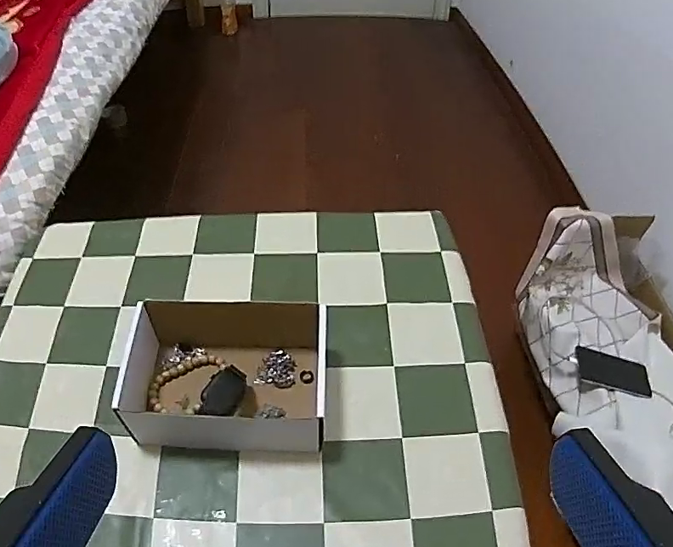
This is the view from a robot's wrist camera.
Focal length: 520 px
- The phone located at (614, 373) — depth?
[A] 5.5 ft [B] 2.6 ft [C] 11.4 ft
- B
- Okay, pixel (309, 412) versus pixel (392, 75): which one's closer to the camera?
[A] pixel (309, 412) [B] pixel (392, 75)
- A
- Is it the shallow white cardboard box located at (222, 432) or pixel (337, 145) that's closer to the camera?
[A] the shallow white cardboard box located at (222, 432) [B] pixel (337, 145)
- A
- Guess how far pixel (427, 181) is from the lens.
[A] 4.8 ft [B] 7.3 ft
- A
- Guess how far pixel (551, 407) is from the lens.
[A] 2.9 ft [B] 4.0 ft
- A
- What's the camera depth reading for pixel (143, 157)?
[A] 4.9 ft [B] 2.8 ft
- A
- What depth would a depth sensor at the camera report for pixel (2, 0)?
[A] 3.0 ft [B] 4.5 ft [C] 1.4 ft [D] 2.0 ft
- B
